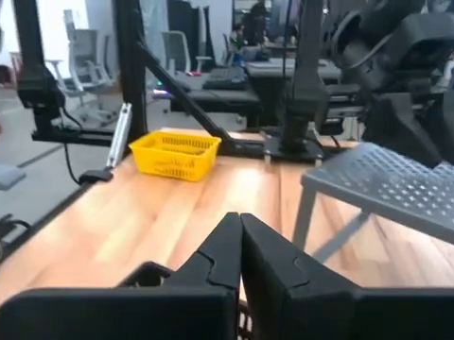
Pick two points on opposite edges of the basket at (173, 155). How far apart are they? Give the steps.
True span ≈ 15.6 cm
Edges: (133, 151), (213, 160)
Span in the image = √((213 - 133)² + (160 - 151)²) = 81 px
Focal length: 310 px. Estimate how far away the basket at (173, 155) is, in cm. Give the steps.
Distance = focal length · true span / span in the image = 310 · 15.6 / 81 = 59.7 cm
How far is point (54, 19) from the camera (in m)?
3.008
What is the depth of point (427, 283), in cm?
35.2
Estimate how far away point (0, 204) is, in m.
1.947
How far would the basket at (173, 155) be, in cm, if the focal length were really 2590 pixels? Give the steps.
Distance = focal length · true span / span in the image = 2590 · 15.6 / 81 = 498.8 cm
